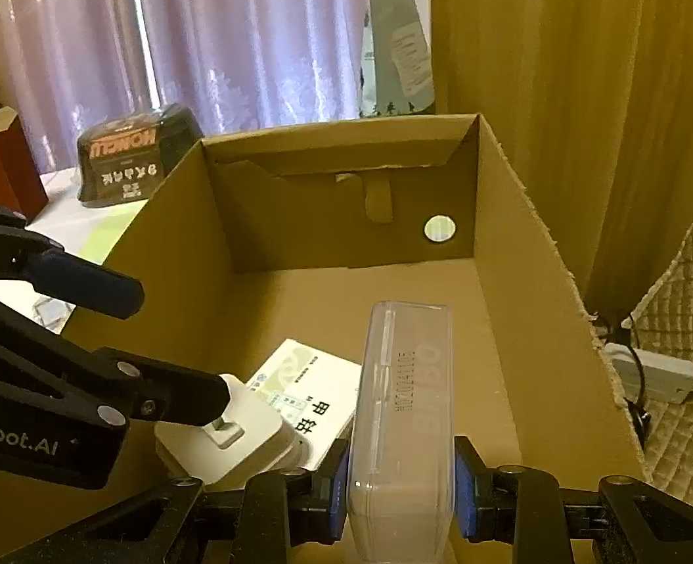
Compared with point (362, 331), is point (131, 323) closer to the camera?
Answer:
yes
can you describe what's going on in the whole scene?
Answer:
black robot grippers are reaching over an open cardboard box, and one of them is holding a clear plastic case. inside the box there's a white rounded object and a white and green box with chinese writing. behind it are purple curtains, a table with a dark package on it, and a yellowish-brown curtain or panel on the right.
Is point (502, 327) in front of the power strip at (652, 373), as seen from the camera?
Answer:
yes
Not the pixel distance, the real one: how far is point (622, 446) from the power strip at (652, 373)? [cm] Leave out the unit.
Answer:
60.1
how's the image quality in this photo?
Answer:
it's a bit soft and grainy with a warm tint, but the main objects are still easy to make out.
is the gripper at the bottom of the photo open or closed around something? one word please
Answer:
closed
